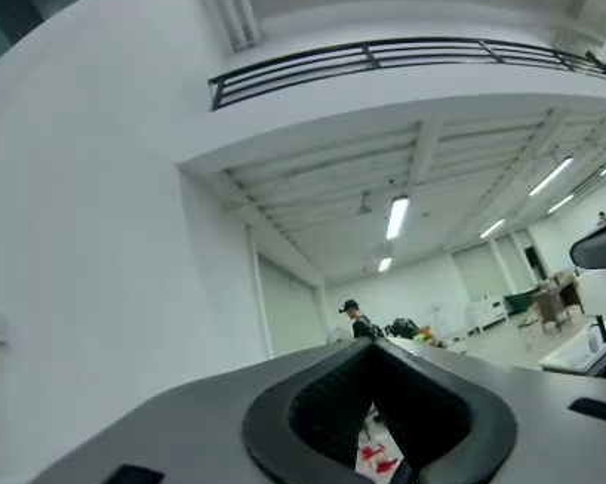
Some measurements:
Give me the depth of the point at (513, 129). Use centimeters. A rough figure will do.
172
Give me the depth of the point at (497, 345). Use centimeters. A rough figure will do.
321
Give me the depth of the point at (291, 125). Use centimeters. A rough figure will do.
142
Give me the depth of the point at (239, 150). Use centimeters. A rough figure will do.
156
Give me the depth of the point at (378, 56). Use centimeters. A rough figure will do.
177
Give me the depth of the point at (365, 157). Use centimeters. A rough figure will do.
213
